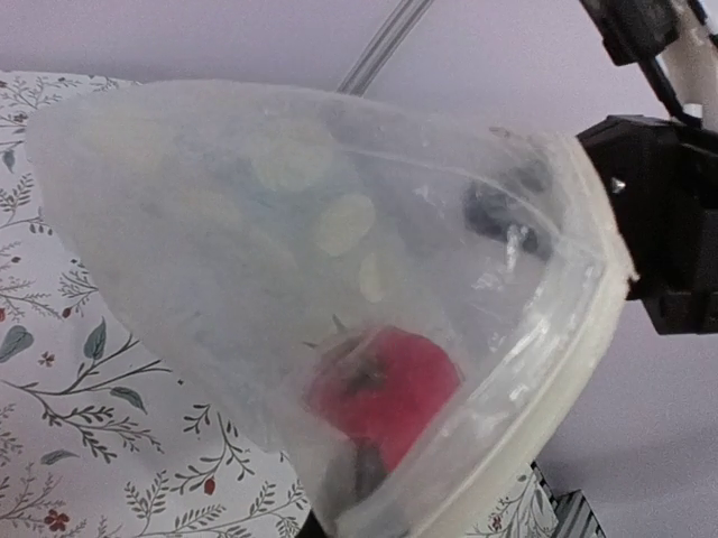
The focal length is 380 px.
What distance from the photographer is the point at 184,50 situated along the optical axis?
421 millimetres

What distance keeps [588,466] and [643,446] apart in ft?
0.271

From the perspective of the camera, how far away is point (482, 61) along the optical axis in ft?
1.536

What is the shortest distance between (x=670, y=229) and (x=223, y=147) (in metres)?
0.312

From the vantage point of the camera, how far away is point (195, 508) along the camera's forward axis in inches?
7.47

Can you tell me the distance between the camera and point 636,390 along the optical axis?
1.183 feet

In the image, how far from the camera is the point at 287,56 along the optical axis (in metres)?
0.515

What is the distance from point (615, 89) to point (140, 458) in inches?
22.59

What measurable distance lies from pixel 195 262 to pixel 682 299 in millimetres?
287

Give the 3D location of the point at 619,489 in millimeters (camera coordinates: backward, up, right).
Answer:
(-370, -304, 357)

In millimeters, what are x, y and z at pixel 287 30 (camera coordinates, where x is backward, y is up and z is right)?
(-474, 335, -98)

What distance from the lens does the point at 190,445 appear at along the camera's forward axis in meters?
0.214

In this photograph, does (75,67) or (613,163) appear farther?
(75,67)

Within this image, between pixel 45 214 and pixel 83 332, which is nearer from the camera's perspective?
pixel 83 332

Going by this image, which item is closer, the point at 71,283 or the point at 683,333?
the point at 683,333

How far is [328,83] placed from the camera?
60.0cm

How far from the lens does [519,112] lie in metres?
0.443

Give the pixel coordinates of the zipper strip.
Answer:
[562, 371]
